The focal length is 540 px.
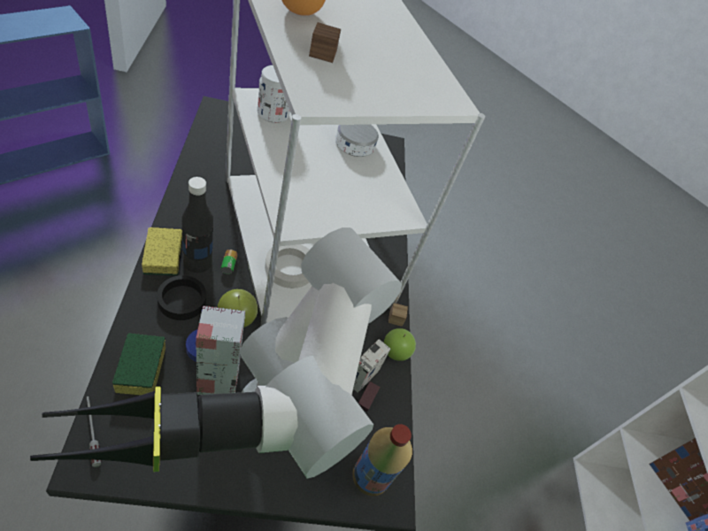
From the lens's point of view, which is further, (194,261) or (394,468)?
(194,261)

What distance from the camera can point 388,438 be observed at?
32.53 inches

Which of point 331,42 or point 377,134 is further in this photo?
point 377,134

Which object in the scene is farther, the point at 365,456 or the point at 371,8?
the point at 371,8

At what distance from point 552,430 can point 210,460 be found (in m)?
1.67

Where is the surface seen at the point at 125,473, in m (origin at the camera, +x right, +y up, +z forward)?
(-0.369, -0.336, 0.870)

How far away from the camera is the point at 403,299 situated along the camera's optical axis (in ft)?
4.01

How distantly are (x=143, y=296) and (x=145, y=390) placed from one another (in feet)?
0.72

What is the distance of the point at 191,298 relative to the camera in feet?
3.62

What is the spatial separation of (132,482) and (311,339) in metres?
0.43

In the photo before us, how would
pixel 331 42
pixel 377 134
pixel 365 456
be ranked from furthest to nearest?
pixel 377 134 > pixel 365 456 > pixel 331 42

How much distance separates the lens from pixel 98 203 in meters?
2.40

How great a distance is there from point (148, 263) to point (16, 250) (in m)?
1.41

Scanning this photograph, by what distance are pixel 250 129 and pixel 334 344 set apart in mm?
572

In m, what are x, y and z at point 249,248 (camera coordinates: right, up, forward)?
(-0.234, 0.038, 1.203)

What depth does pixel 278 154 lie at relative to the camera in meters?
1.04

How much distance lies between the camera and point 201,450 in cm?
59.7

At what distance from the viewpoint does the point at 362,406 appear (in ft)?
3.36

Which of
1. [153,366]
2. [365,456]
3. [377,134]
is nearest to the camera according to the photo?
[365,456]

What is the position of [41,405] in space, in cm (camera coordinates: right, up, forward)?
(-104.7, -46.9, 180.6)

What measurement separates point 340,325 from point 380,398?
416mm

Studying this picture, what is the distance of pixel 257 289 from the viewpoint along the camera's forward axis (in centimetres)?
113.7

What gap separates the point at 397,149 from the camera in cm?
157.4
